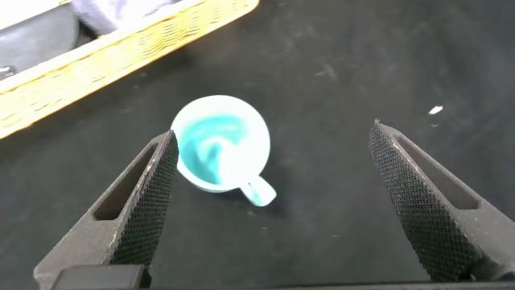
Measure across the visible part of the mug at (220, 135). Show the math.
Actual size ≈ 8.0 cm
Endpoints: (216, 95), (226, 191)
Size in pixels = √((226 - 216)² + (191 - 95)²) = 97 px
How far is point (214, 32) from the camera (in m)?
0.340
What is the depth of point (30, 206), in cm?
25.5
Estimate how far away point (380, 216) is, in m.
0.317
